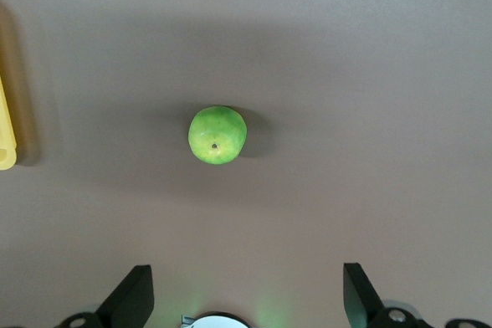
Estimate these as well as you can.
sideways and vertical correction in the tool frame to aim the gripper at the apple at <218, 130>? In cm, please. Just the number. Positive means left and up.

[+5.3, +5.8]

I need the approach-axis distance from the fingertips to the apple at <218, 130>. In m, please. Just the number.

0.268

